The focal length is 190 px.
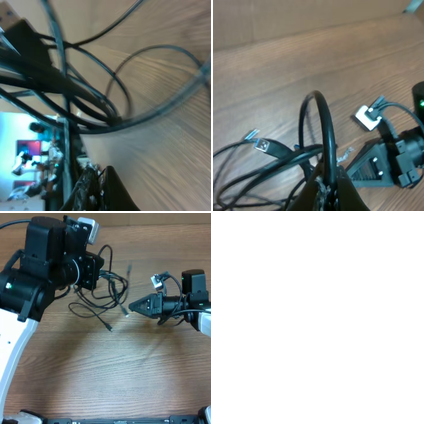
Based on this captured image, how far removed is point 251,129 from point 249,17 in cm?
27.4

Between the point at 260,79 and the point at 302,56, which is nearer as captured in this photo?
the point at 260,79

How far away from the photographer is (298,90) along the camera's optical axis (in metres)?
0.525

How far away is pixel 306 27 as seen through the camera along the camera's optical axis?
0.610 meters

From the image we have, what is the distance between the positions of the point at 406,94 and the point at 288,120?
15.82 inches

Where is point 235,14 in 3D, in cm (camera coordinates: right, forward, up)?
(-19.3, 45.4, 21.1)

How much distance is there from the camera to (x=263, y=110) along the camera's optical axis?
1.566ft

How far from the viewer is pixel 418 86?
0.289 m

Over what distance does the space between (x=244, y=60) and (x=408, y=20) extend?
715mm

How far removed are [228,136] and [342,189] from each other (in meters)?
0.422

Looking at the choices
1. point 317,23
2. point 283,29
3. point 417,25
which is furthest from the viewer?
point 417,25

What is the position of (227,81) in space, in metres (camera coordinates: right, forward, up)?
(-0.224, 0.487, 0.060)

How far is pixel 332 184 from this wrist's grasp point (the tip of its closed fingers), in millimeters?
18

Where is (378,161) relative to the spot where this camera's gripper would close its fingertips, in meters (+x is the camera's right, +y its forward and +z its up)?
(0.083, 0.183, -0.050)

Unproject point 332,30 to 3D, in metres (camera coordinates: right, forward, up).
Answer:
(0.049, 0.658, 0.259)

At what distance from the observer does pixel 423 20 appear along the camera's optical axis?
83.3cm

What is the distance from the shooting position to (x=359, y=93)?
1.876 feet

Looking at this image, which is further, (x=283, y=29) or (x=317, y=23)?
(x=317, y=23)

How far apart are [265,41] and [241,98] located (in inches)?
7.65

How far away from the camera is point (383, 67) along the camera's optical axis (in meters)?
0.647

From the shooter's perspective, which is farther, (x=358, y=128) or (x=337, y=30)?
(x=337, y=30)

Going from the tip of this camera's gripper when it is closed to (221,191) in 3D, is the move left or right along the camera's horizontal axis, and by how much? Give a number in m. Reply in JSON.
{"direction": "left", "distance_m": 0.192}

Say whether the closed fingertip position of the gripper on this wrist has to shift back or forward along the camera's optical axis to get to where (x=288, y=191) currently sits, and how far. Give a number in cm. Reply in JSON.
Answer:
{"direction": "forward", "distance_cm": 31.7}

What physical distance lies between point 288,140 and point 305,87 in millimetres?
156

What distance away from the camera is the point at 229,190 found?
1.275 feet

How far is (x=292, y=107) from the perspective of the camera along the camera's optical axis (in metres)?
0.498

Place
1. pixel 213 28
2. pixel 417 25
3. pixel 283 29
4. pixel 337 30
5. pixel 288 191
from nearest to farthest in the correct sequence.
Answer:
pixel 288 191 → pixel 213 28 → pixel 283 29 → pixel 337 30 → pixel 417 25
